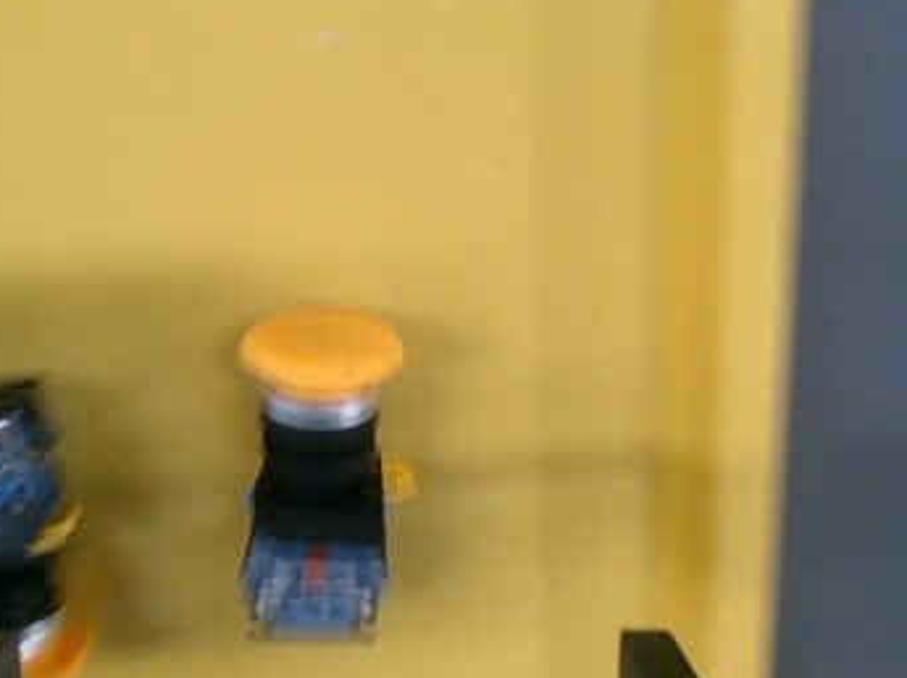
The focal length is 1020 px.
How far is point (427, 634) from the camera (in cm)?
29.3
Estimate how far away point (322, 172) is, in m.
0.254
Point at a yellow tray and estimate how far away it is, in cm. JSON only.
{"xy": [59, 69], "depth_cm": 24.4}
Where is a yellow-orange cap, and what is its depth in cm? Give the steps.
Position in the image: (316, 356)
Opposite edges: (240, 354), (403, 354)
Span in pixels = 403 - 240 = 163 px
True span ≈ 4.0 cm
Distance from the camera = focal length · true span / span in pixels = 1020 · 4.0 / 163 = 25.0 cm
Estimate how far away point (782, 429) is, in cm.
27.9
